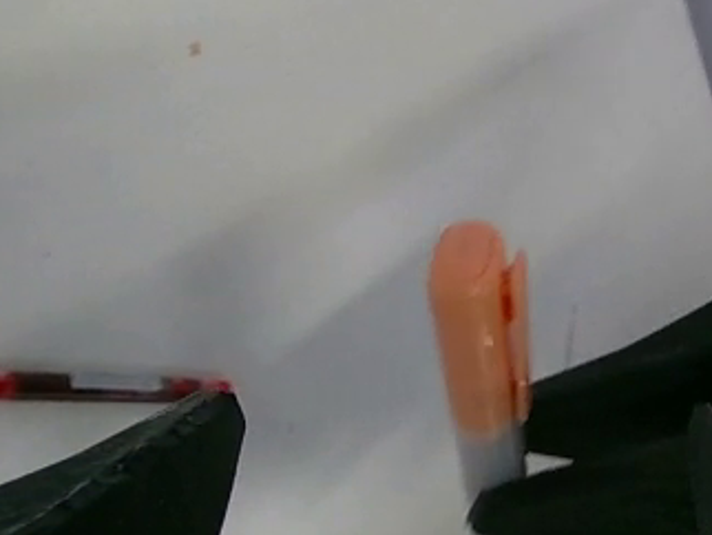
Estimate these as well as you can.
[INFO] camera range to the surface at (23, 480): 10.9 cm.
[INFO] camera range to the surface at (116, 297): 31.1 cm.
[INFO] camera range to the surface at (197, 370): 32.8 cm.
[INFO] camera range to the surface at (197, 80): 33.6 cm.
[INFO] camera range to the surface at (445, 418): 40.4 cm.
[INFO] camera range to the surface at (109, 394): 30.4 cm.
